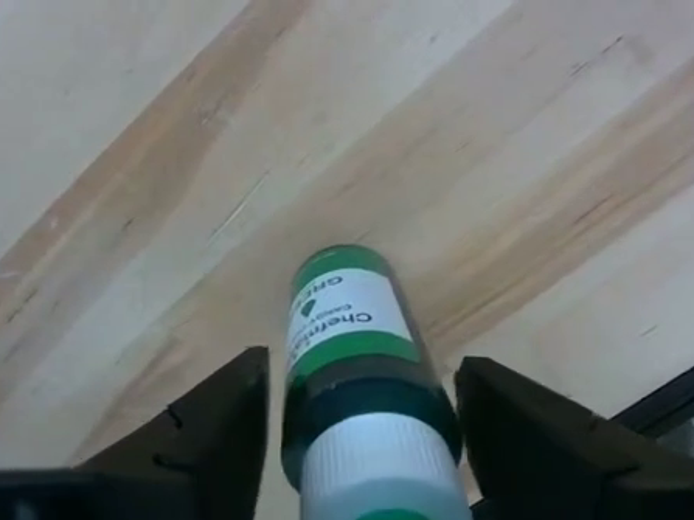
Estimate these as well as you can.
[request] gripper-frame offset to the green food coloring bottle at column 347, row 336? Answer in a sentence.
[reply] It's 0.5 cm to the left, 1.1 cm up and 0.4 cm back.
